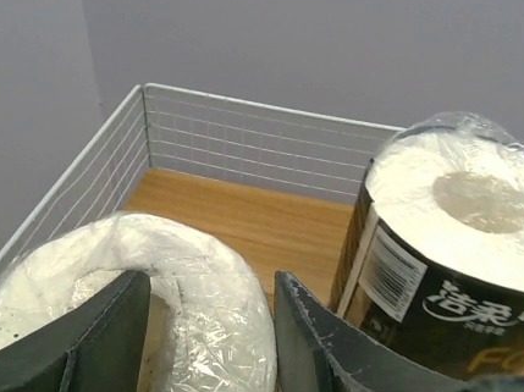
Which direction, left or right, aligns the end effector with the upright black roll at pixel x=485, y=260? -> Confirmed: right.
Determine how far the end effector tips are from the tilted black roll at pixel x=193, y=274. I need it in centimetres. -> Around 0.7 cm to the tilted black roll at pixel x=193, y=274.
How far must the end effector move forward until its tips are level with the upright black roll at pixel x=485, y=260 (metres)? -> Around 0.016 m to go.
